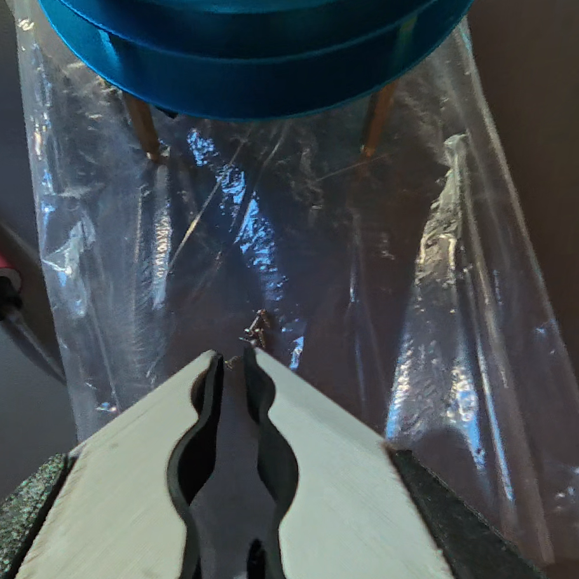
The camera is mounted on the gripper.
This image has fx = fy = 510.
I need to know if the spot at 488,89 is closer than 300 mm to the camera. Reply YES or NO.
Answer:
YES
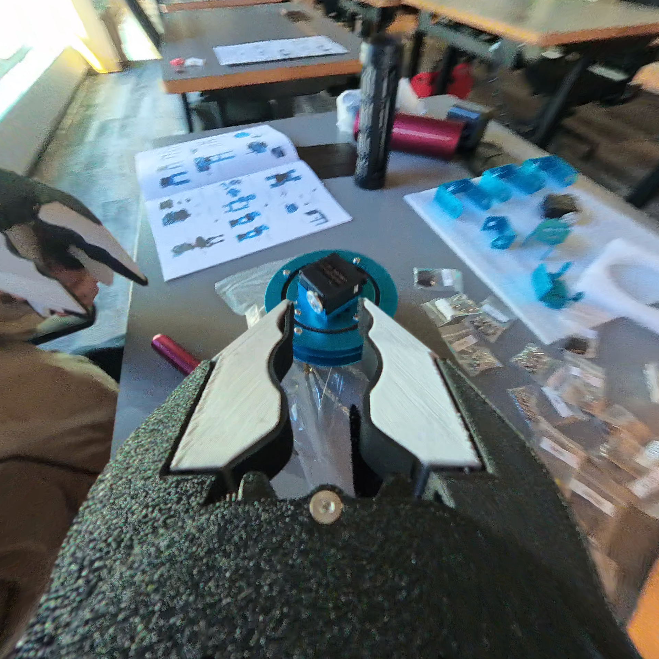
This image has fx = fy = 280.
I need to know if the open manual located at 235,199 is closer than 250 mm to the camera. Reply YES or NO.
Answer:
NO
